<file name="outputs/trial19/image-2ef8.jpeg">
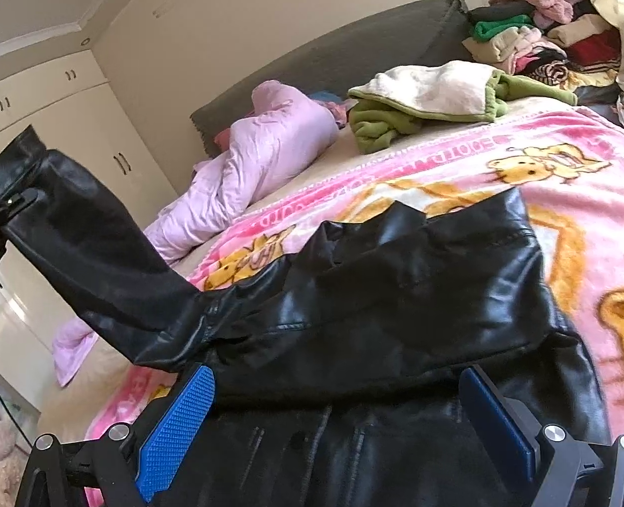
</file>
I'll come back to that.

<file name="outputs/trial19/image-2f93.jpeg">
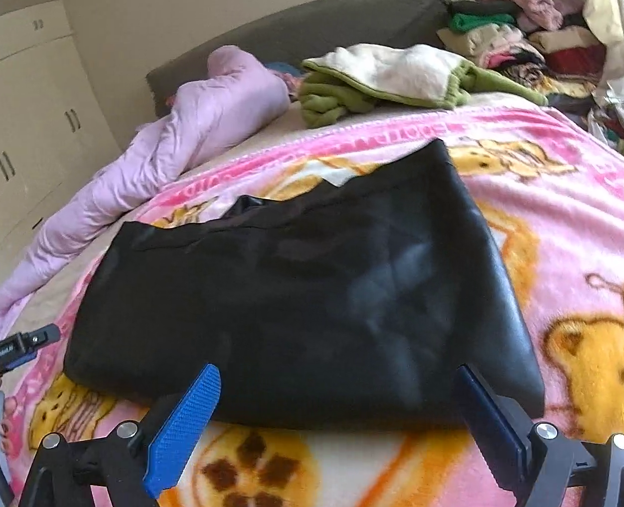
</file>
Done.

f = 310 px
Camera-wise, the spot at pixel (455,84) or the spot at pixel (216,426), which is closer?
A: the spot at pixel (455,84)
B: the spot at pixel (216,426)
B
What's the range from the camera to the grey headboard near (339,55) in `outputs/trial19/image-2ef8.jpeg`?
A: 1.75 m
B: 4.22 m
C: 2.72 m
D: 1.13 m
A
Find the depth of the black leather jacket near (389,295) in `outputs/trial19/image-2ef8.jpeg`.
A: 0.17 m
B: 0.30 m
B
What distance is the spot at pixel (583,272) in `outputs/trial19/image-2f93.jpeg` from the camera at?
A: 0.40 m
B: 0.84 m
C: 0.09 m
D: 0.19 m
D
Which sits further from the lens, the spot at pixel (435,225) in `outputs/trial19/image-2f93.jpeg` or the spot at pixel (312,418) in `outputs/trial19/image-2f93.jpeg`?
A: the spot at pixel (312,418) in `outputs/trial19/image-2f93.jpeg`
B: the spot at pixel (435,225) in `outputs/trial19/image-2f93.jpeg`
B
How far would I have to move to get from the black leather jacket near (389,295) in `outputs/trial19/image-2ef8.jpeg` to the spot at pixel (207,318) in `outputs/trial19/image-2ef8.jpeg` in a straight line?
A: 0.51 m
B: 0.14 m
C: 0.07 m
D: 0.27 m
D
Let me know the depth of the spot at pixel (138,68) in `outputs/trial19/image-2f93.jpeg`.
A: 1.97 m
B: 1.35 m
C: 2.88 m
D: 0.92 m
A
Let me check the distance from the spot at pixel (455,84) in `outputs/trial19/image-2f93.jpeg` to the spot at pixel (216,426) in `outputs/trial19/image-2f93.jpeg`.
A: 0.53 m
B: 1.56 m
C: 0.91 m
C
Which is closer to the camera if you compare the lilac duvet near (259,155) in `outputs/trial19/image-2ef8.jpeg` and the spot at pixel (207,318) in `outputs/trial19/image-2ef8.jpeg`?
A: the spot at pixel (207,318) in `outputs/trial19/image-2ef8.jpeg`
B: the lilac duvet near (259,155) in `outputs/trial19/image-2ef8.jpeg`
A
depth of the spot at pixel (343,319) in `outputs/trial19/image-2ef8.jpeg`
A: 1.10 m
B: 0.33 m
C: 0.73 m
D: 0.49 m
B
